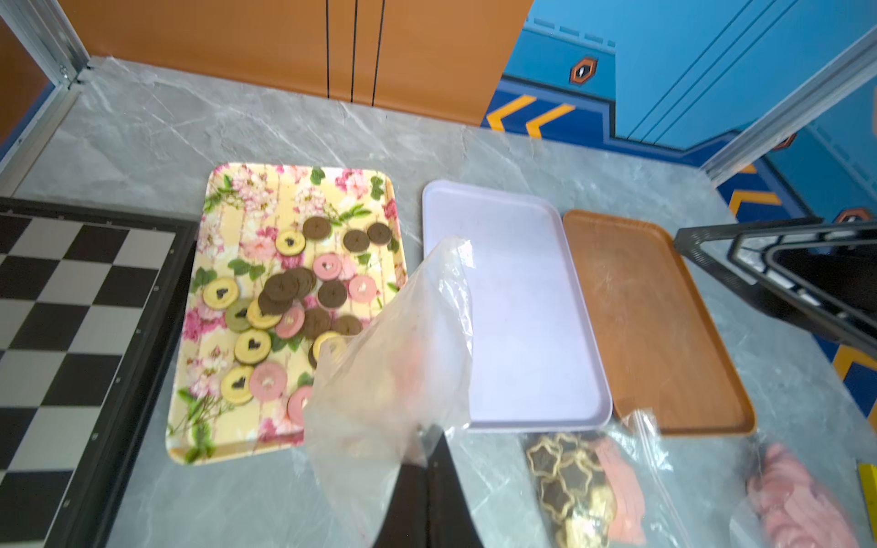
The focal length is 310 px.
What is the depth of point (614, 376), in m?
0.379
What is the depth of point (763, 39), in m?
0.499
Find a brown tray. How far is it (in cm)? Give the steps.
Position in the image: (668, 364)
Endpoints: (631, 220), (691, 435)
Size in the image = √((691 - 631)² + (435 - 220)²) = 223 px
Physical size ≈ 30.9 cm
Depth = focal length · physical size / size in the image = 310 · 30.9 / 223 = 43.0 cm
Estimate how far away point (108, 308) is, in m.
0.246
